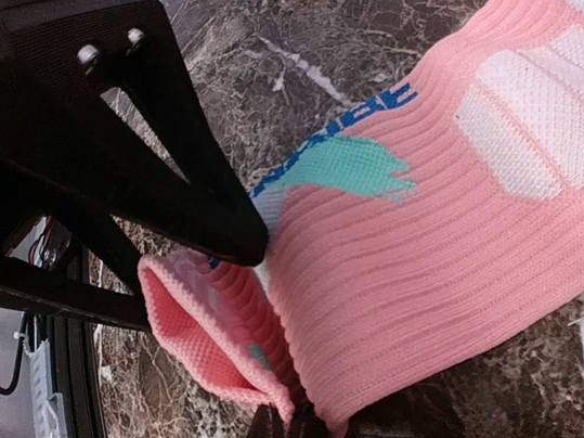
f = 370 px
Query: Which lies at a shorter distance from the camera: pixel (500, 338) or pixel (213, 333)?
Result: pixel (500, 338)
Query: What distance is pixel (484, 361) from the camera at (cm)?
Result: 7.6 centimeters
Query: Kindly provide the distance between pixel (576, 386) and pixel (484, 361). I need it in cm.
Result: 2.4 centimeters
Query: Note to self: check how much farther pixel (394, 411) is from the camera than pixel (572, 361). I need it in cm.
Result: 2.2 centimeters
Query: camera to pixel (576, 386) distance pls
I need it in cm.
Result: 6.0 centimeters
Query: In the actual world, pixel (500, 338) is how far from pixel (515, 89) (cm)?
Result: 5.9 centimeters
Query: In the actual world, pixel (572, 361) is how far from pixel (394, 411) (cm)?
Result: 4.6 centimeters
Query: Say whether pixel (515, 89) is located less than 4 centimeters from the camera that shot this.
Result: no
